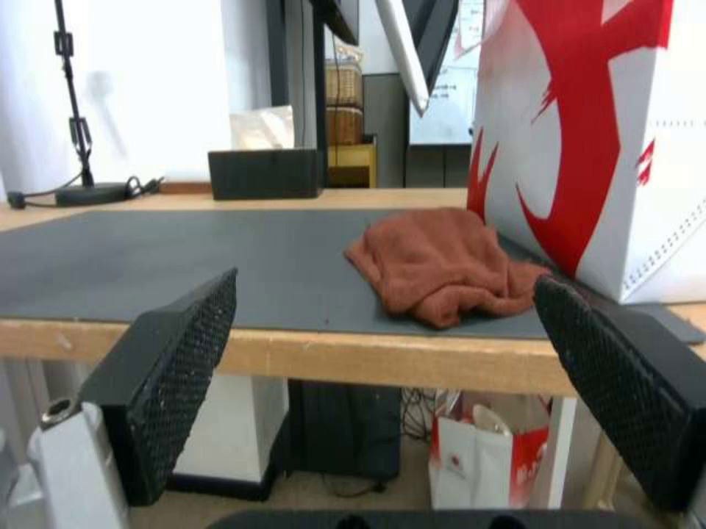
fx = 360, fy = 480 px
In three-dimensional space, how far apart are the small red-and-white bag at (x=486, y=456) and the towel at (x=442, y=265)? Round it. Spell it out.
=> Seventy-five centimetres.
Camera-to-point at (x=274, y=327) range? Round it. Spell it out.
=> Twenty-five centimetres.
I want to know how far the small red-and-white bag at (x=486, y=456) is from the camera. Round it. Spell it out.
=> Eighty-five centimetres.
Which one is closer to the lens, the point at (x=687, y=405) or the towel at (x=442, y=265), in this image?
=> The point at (x=687, y=405).
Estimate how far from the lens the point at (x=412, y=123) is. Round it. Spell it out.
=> Two hundred twenty-nine centimetres.
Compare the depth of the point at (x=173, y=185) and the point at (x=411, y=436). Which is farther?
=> The point at (x=411, y=436).
